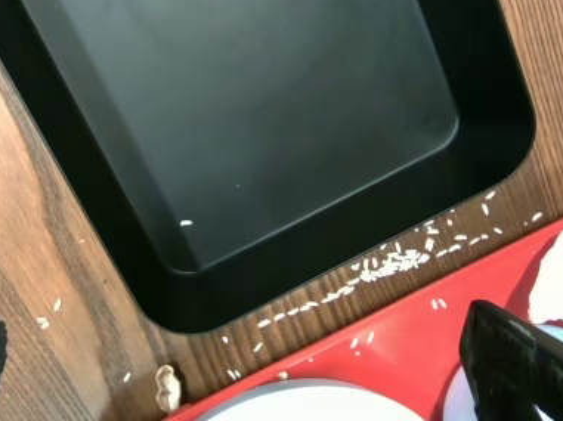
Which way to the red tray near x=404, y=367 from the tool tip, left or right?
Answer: Right.
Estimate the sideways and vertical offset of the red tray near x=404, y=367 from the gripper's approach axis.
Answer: Right 9.5 cm, down 14.7 cm.
